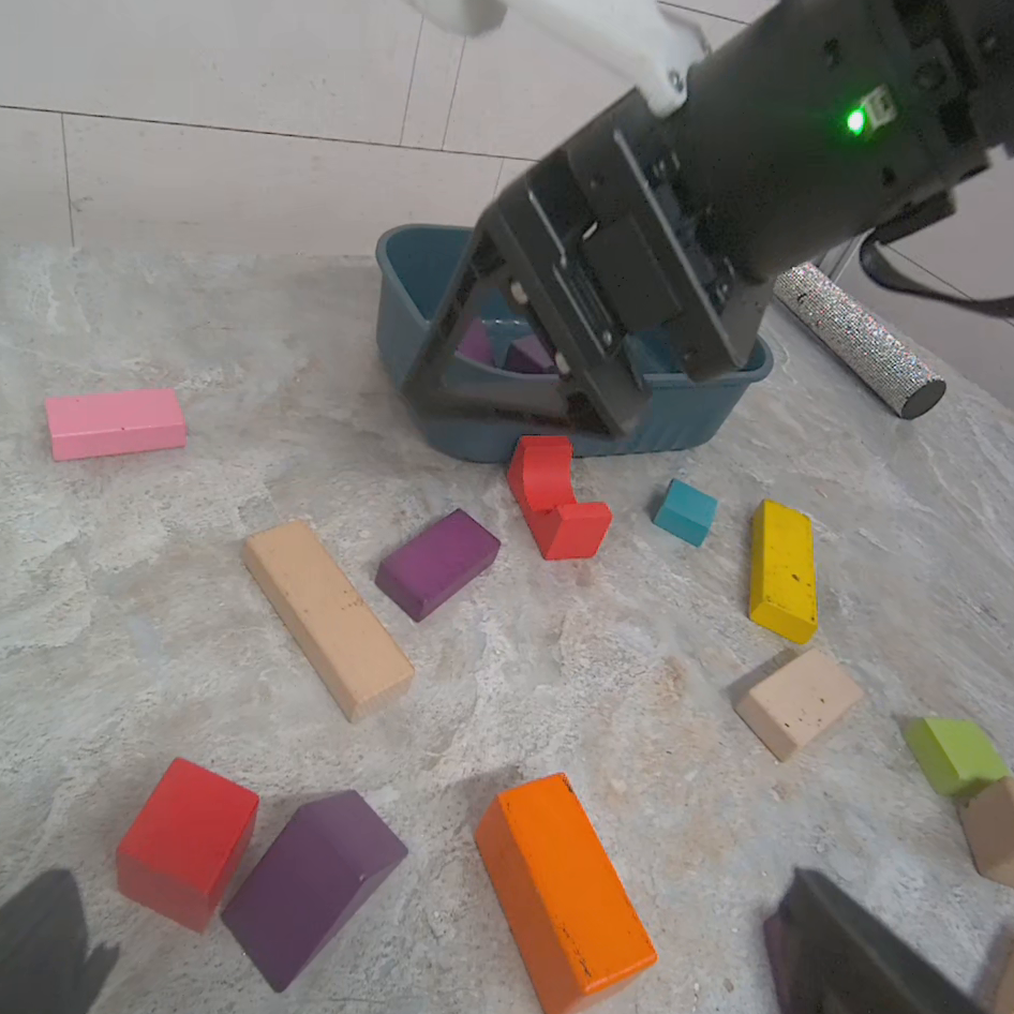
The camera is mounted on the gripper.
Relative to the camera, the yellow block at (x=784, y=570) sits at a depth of 38 cm.
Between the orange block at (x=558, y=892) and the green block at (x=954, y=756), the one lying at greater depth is the green block.
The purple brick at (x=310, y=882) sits 21 cm from the camera.
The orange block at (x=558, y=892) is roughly 4 cm across.
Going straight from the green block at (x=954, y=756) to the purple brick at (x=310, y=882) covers 28 cm.
